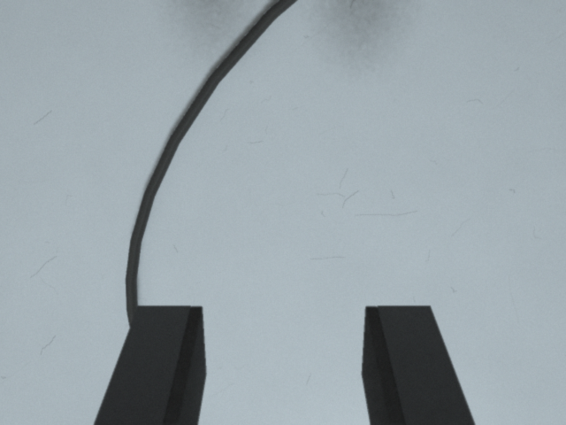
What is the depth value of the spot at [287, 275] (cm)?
The camera is 22.8 centimetres from the spot at [287, 275].
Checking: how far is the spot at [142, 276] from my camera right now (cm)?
Estimated at 23.3 centimetres.
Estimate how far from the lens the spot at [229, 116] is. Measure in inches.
The camera is 8.9 inches from the spot at [229, 116].
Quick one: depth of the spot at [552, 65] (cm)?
Estimated at 21.4 centimetres.
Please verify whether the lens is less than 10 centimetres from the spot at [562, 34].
no
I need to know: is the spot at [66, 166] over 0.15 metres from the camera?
yes
